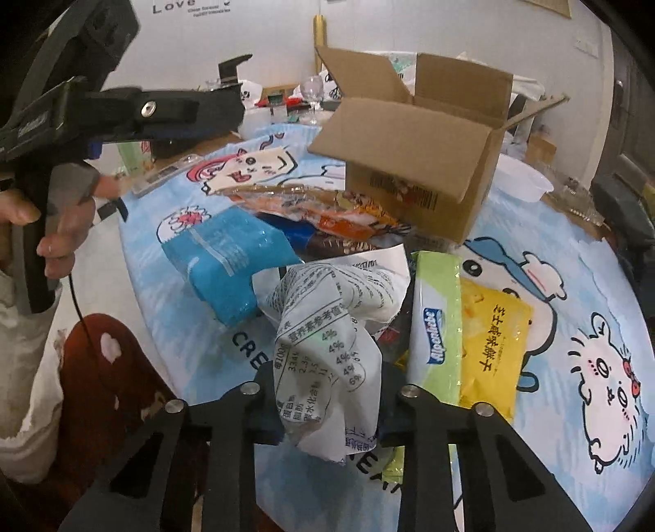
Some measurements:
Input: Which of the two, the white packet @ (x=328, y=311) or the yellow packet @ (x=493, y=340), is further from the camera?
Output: The farther one is the yellow packet.
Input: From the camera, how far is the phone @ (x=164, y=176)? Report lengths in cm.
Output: 36.2 centimetres.
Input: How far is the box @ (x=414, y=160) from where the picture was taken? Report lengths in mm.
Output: The camera is 146 millimetres from the box @ (x=414, y=160).
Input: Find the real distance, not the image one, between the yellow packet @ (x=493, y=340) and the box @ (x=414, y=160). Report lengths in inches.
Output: Around 5.0 inches.
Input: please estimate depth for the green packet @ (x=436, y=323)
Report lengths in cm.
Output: The green packet @ (x=436, y=323) sits about 12.5 centimetres away.
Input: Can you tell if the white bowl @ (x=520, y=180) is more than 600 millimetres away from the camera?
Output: no
